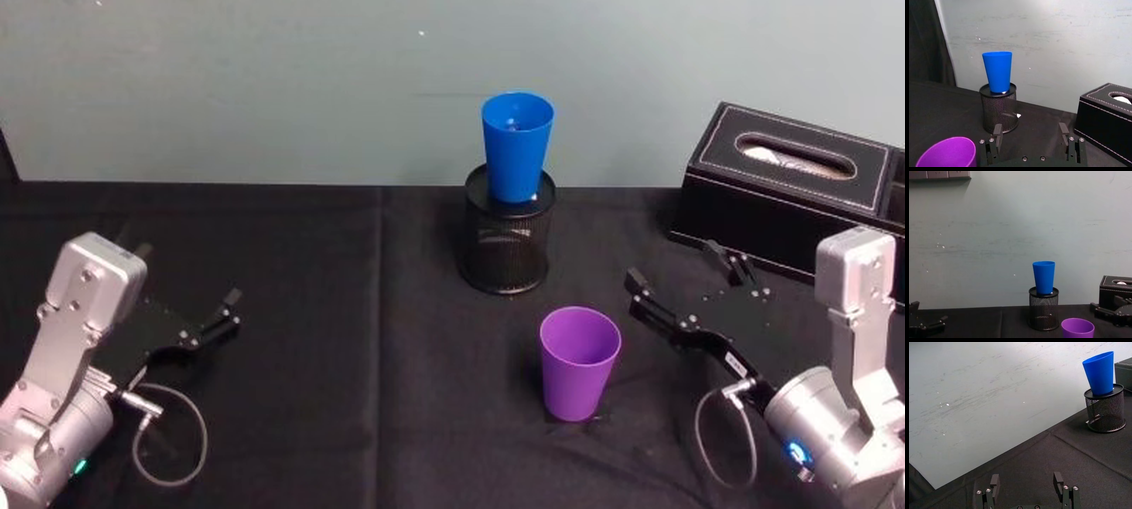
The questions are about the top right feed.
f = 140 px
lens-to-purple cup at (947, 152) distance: 18 cm
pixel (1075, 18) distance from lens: 54 cm
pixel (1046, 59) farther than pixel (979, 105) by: 21 cm
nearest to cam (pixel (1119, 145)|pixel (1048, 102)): pixel (1119, 145)
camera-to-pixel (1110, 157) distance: 25 cm
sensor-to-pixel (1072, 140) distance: 14 cm
